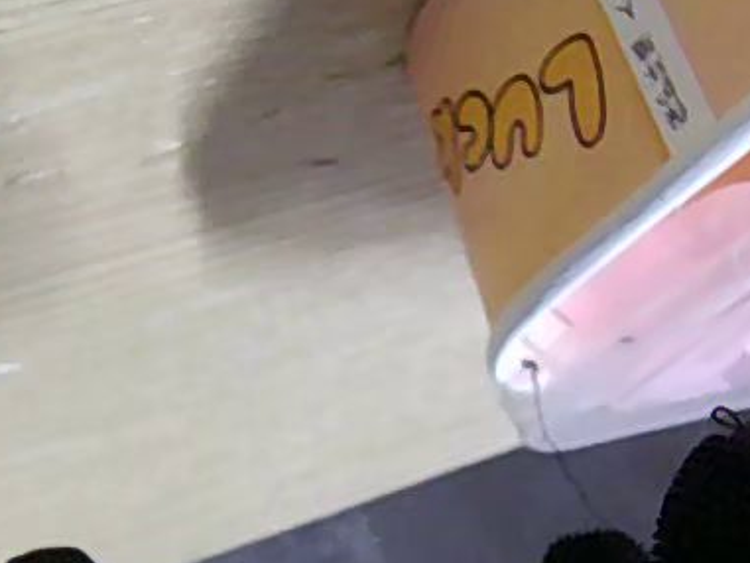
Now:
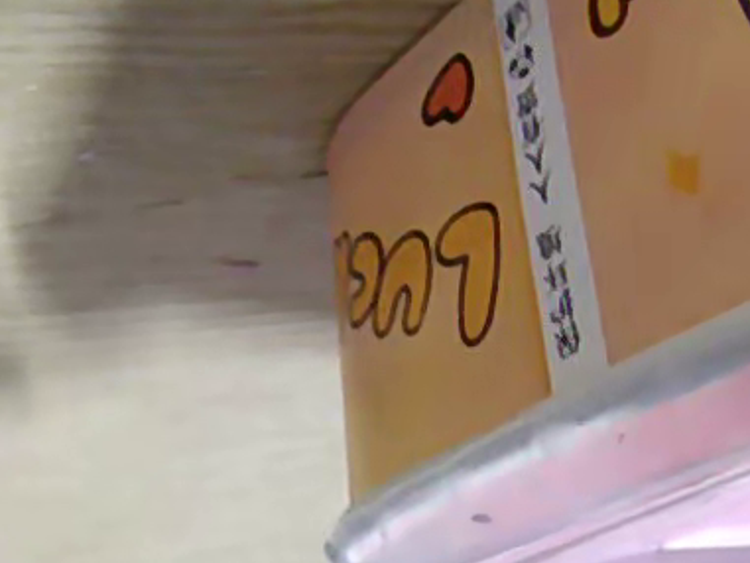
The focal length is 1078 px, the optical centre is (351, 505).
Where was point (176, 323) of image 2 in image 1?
[270, 234]
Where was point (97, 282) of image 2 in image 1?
[209, 204]
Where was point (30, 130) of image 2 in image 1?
[167, 67]
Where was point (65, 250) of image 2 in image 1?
[188, 176]
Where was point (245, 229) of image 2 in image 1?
[329, 129]
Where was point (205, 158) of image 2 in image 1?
[300, 67]
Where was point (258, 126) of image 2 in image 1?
[342, 29]
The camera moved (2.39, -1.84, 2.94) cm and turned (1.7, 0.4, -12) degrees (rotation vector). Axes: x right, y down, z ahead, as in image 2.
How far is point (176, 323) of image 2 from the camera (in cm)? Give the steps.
In image 1: (270, 234)
Lens distortion: small
Corrected for the turn = (270, 234) rotated by (-1.7, -0.4, 12) degrees = (318, 256)
Shift in x = 318 - 176 = 142 px
Pixels from centre = 318 - 351 = -33 px
Depth = (focal length × move right - pixels from centre × move ahead) / shift = (1078 × 2.39 - (-33) × 2.94) / 142 = (2576.42 - (-97.02)) / 142 = 2673.44 / 142 = 18.8 cm
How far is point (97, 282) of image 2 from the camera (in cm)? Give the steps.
In image 1: (209, 204)
Lens distortion: small
Corrected for the turn = (209, 204) rotated by (-1.7, -0.4, 12) degrees = (264, 214)
Shift in x = 264 - 97 = 167 px
Pixels from centre = 264 - 351 = -87 px
Depth = (focal length × move right - pixels from centre × move ahead) / shift = (1078 × 2.39 - (-87) × 2.94) / 167 = (2576.42 - (-255.78)) / 167 = 2832.2 / 167 = 17.0 cm
